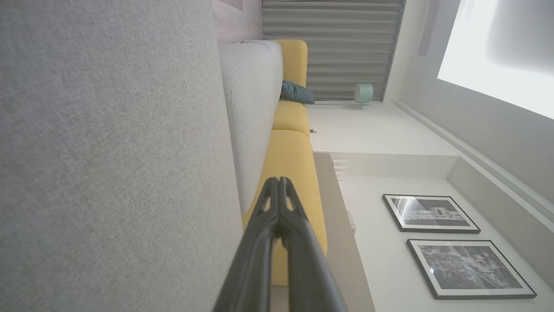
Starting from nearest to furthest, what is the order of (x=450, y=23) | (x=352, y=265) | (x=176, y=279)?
1. (x=176, y=279)
2. (x=352, y=265)
3. (x=450, y=23)

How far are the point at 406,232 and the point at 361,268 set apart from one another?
2.422 ft

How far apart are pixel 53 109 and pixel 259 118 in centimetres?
77.0

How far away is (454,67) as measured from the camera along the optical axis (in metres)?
2.473

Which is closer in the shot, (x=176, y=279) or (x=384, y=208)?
(x=176, y=279)

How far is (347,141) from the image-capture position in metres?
2.292

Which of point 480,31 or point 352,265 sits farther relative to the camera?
point 480,31

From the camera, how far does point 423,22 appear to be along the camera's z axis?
9.630 ft

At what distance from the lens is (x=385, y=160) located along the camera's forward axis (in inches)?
82.66

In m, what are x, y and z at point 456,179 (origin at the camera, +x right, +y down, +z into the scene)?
(1.763, 0.137, 2.020)

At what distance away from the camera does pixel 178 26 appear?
0.224 metres

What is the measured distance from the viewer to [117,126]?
5.78 inches

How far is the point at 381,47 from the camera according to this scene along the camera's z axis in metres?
3.253

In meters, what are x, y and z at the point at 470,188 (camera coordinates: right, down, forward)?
(1.753, 0.212, 1.846)

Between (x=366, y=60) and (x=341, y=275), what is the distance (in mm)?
3423

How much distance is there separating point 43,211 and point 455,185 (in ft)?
8.855

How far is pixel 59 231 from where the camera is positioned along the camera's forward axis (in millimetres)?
113

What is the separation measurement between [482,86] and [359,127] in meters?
1.278

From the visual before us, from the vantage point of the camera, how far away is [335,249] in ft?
3.759

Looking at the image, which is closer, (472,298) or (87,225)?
(87,225)

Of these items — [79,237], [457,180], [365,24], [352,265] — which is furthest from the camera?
[365,24]

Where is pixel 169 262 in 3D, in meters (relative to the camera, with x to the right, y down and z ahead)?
(-0.109, 0.099, 0.212)

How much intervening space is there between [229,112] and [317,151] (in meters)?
1.582
